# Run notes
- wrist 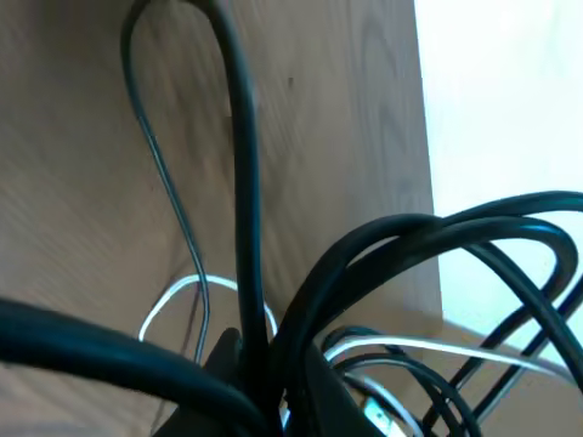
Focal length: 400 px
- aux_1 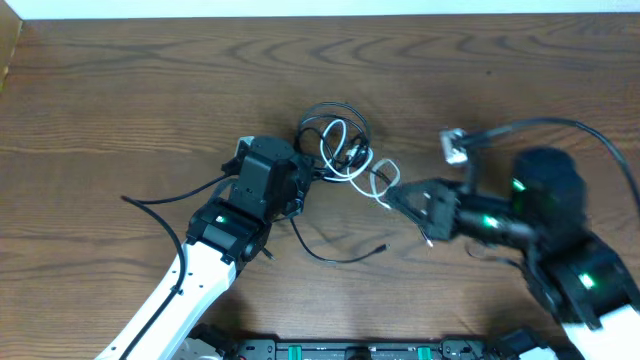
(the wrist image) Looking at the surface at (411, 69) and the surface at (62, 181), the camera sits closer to the surface at (62, 181).
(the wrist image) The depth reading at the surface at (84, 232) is 0.232 metres.
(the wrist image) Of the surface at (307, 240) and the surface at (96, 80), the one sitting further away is the surface at (307, 240).
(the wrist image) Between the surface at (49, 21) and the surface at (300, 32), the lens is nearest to the surface at (49, 21).
